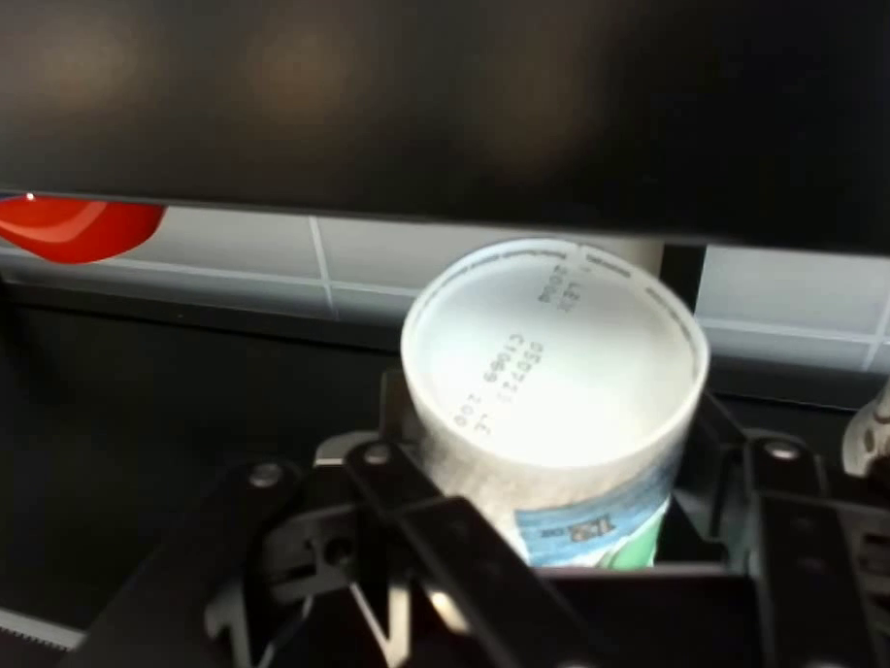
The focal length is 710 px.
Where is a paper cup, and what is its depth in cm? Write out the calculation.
Pixel: (554, 346)
Edge pixels: (402, 358), (682, 441)
Apparent size = √((682 - 402)² + (441 - 358)²) = 292 px
Real size ≈ 5.7 cm
Depth = focal length · real size / apparent size = 710 · 5.7 / 292 = 13.9 cm
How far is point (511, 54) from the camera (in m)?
0.099
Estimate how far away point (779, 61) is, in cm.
9.0
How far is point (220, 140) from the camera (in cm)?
12.3
